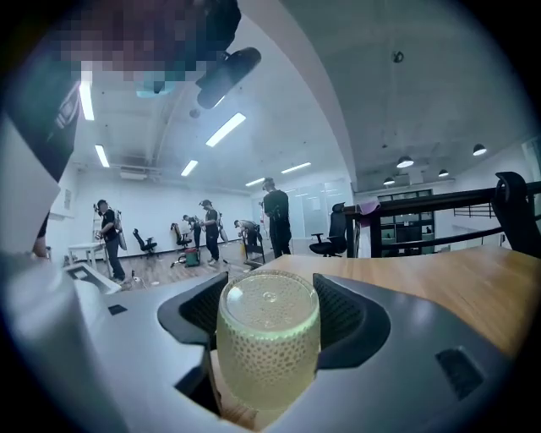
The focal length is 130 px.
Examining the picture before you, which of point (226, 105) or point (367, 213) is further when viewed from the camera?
point (226, 105)

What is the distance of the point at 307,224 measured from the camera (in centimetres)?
518.5

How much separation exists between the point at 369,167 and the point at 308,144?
3093 millimetres

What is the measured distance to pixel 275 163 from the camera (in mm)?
5065

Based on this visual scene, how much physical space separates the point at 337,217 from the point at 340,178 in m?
3.247

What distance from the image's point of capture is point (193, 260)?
294.9cm

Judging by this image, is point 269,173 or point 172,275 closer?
point 172,275

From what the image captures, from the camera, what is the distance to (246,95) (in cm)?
208.7

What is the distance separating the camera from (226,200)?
5993 millimetres

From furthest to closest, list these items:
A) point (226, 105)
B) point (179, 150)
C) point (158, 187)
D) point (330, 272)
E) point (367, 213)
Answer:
point (158, 187) > point (179, 150) > point (226, 105) > point (367, 213) > point (330, 272)

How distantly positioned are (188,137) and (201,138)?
367 mm

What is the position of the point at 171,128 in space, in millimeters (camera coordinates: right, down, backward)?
(-2572, -2208, -2415)

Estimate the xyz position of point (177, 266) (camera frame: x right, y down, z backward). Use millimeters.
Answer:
(-2502, 1445, -2841)

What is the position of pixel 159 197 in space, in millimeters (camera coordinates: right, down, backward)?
(-4257, -609, -3934)

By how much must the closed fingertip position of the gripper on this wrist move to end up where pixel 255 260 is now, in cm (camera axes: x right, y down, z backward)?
(-31.5, 95.6, -253.4)

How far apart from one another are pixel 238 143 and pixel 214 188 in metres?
2.766

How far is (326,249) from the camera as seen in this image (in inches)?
72.33

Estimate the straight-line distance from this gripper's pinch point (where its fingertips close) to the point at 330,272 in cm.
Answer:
46.1

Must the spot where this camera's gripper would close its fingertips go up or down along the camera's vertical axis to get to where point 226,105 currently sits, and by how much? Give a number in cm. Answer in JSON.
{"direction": "up", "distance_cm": 245.7}

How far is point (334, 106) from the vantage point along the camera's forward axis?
109.8 centimetres

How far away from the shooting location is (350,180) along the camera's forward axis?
4375 mm

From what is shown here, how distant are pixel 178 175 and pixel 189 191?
2.661 ft

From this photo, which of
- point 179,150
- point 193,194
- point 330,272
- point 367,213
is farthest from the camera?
point 193,194

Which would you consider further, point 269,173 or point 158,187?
point 269,173

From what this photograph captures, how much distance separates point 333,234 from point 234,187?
532.0cm

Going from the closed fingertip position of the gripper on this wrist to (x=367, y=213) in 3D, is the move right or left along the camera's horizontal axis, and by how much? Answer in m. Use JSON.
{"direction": "right", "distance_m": 0.523}

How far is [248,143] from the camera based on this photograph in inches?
146.10
